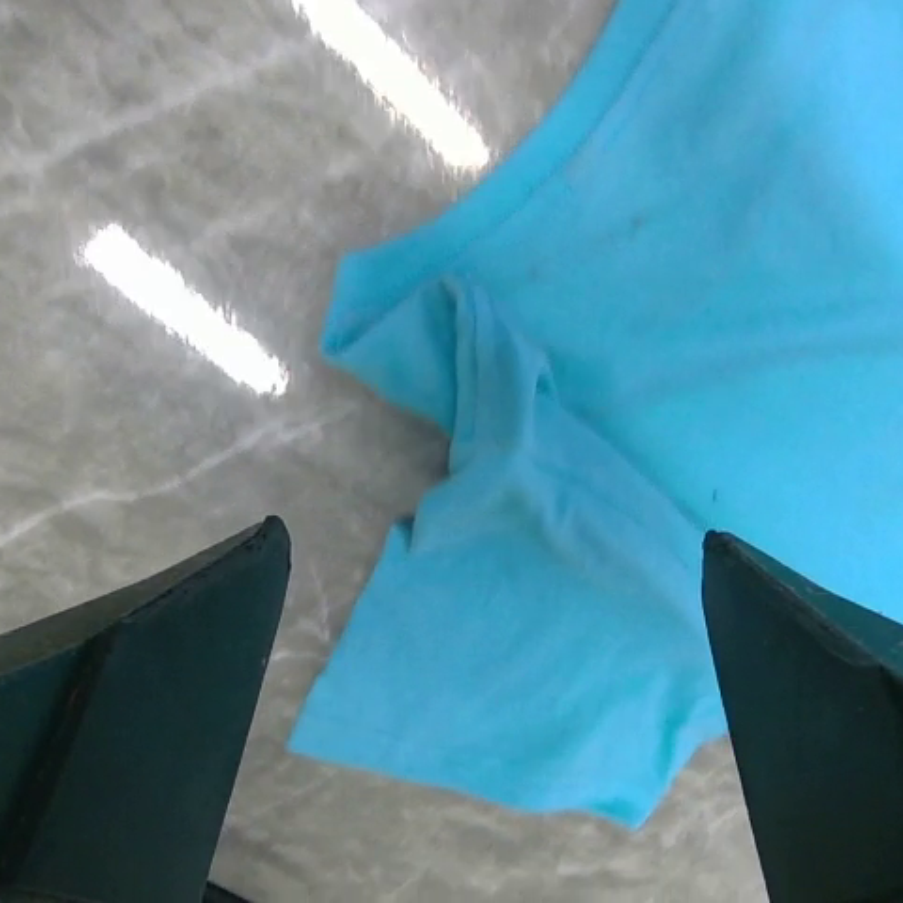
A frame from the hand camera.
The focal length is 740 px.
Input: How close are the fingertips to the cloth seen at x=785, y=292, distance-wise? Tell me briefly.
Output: Close to 173 millimeters.
